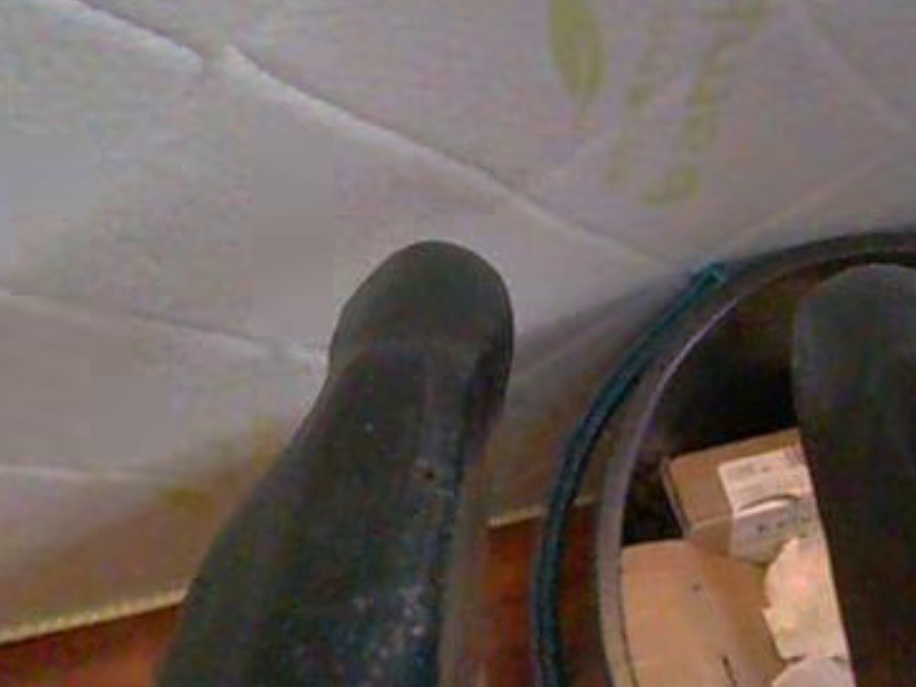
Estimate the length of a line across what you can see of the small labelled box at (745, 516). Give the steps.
True size: about 6.0 cm
Opposite edges: (728, 446), (757, 561)
Apparent size = sqrt((757 - 728)^2 + (561 - 446)^2) = 119 px
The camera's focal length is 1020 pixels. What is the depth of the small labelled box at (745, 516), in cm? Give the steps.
Depth = focal length * true size / apparent size = 1020 * 6.0 / 119 = 51.4 cm
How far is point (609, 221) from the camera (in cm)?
34.3
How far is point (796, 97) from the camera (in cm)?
31.2
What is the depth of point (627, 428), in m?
0.36
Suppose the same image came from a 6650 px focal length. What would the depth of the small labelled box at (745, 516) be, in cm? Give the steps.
Depth = focal length * true size / apparent size = 6650 * 6.0 / 119 = 335.3 cm
